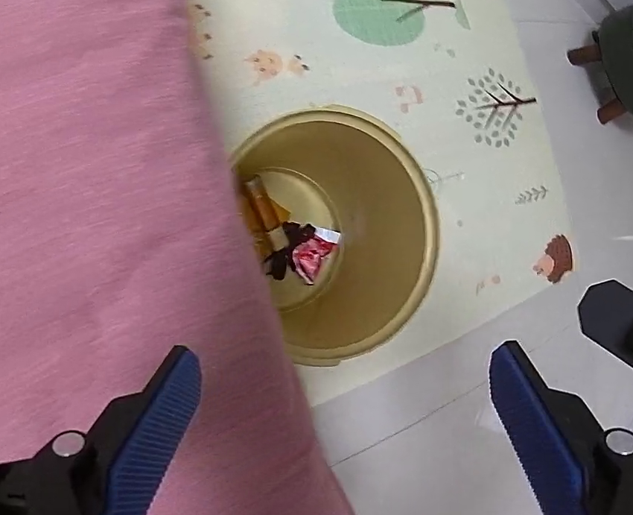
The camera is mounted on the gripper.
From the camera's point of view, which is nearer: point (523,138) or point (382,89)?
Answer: point (382,89)
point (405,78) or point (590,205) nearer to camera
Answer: point (405,78)
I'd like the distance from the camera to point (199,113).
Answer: approx. 23 cm
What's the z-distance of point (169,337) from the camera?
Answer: approx. 21 cm
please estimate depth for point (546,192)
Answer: approx. 99 cm
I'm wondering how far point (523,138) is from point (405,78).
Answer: approx. 34 cm
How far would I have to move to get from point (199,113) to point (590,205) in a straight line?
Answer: approx. 116 cm
